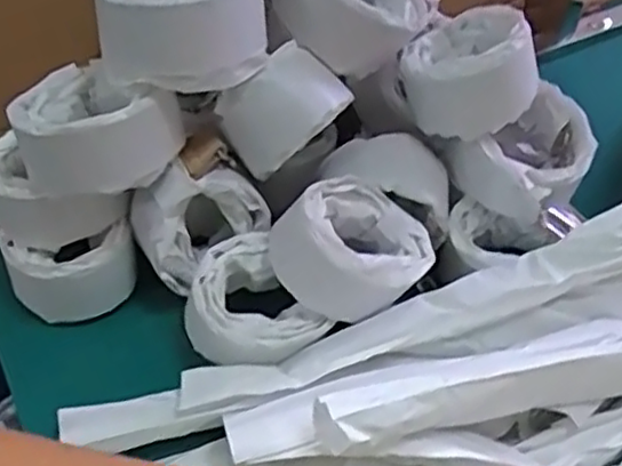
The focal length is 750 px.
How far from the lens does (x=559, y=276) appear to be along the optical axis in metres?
0.465

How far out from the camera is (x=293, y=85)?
474 mm

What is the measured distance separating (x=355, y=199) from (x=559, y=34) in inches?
16.84

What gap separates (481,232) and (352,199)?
12.2 centimetres

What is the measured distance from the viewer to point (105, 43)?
0.448 metres

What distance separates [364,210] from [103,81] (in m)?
0.183

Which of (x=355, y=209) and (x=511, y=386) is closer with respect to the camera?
(x=511, y=386)

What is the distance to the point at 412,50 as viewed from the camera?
535mm

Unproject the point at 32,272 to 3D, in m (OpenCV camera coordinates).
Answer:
(-0.182, 0.026, 0.493)

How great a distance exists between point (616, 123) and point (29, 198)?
1.825 feet

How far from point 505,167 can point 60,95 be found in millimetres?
294

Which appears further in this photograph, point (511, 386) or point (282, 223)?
point (282, 223)

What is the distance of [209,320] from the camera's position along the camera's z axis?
46.1 centimetres

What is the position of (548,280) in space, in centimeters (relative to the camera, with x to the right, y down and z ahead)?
(14.6, 2.9, 46.3)

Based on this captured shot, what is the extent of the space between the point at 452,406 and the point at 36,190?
0.283 metres

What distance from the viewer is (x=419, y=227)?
0.510 metres

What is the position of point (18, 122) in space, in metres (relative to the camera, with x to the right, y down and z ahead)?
(-0.172, -0.065, 0.444)

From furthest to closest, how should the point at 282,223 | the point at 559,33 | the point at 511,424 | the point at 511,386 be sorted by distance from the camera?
1. the point at 559,33
2. the point at 282,223
3. the point at 511,424
4. the point at 511,386

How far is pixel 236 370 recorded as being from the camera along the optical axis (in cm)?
46.1

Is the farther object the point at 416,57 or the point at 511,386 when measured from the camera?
the point at 416,57

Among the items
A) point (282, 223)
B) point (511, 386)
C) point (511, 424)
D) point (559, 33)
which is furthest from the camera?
point (559, 33)

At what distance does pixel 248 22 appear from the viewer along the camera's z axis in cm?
45.2

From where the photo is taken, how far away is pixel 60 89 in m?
0.481
